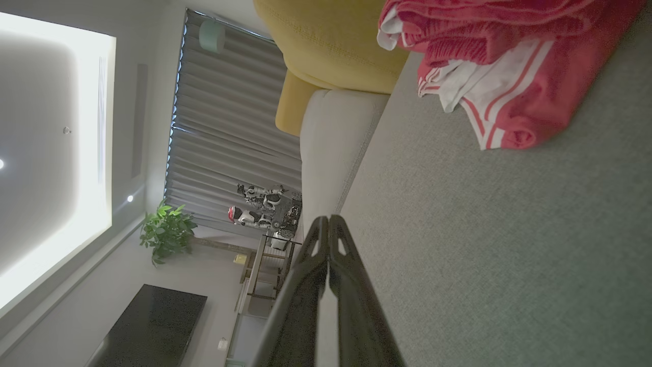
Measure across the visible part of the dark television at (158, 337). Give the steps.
True span ≈ 75.1 cm
Edges: (117, 320), (186, 348)
Apparent span = √((186 − 117)² + (348 − 320)²) = 74 px
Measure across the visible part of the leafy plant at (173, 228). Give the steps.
True span ≈ 76.1 cm
Edges: (145, 247), (192, 216)
Apparent span = √((192 − 145)² + (247 − 216)²) = 56 px
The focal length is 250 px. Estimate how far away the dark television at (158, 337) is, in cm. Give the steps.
Depth = focal length × true span ÷ apparent span = 250 × 75.1 ÷ 74 = 253.7 cm
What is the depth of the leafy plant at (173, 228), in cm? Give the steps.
Depth = focal length × true span ÷ apparent span = 250 × 76.1 ÷ 56 = 339.7 cm
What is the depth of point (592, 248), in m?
0.109
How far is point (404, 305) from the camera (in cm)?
21.7
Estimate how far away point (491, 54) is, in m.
0.139
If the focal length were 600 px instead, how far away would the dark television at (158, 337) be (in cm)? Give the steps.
Depth = focal length × true span ÷ apparent span = 600 × 75.1 ÷ 74 = 608.9 cm
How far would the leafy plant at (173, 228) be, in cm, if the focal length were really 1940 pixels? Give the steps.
Depth = focal length × true span ÷ apparent span = 1940 × 76.1 ÷ 56 = 2636.3 cm
